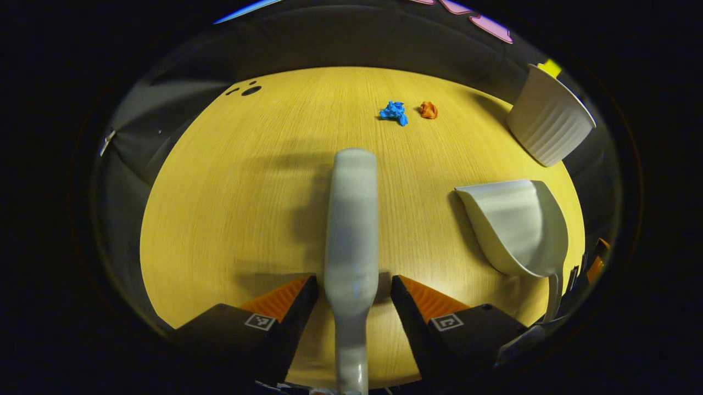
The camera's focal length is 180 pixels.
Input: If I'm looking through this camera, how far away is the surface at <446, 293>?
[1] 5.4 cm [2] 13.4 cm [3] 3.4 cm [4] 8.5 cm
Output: [2] 13.4 cm
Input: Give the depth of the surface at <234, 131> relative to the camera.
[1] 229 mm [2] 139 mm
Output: [1] 229 mm
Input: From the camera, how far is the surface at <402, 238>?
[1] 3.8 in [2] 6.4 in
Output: [2] 6.4 in
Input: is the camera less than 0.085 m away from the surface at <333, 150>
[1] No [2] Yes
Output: [1] No
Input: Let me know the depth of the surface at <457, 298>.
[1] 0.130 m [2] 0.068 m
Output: [1] 0.130 m
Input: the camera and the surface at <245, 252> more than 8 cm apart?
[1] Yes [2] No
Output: [1] Yes
